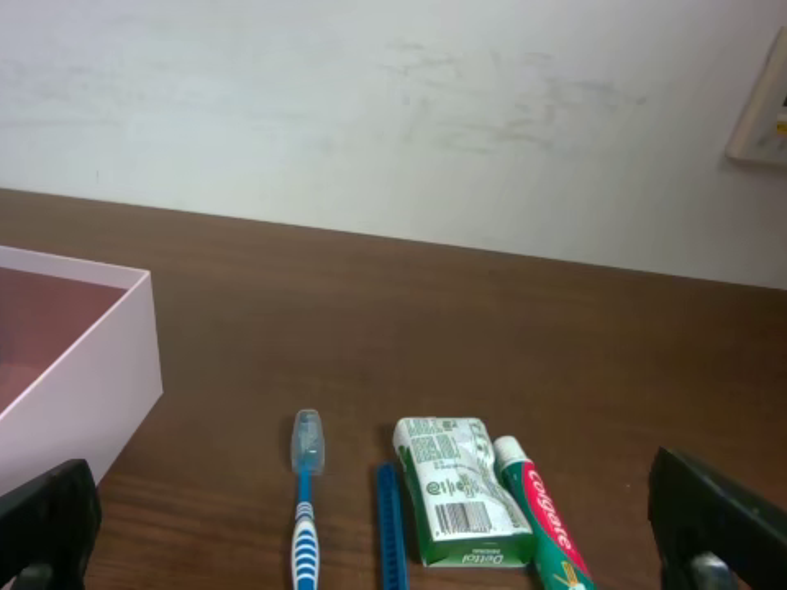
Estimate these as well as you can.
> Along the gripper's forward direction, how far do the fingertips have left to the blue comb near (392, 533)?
Around 12.3 centimeters forward.
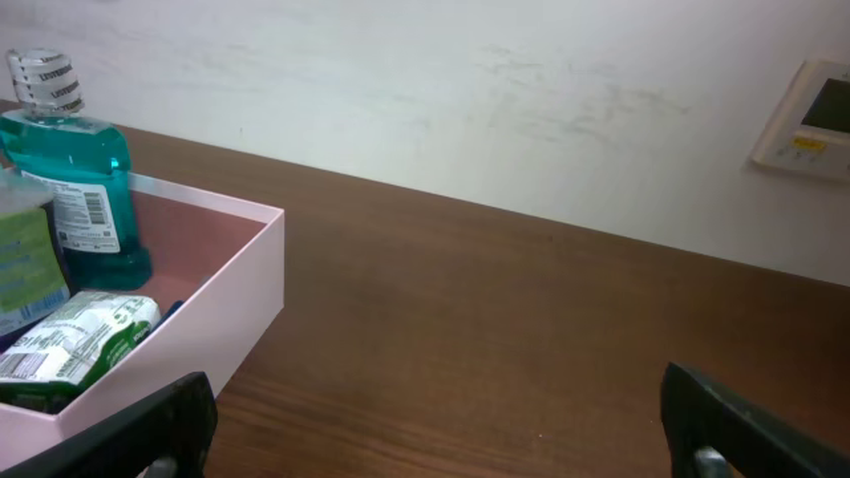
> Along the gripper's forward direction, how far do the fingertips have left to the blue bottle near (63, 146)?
Around 20.5 centimeters forward.
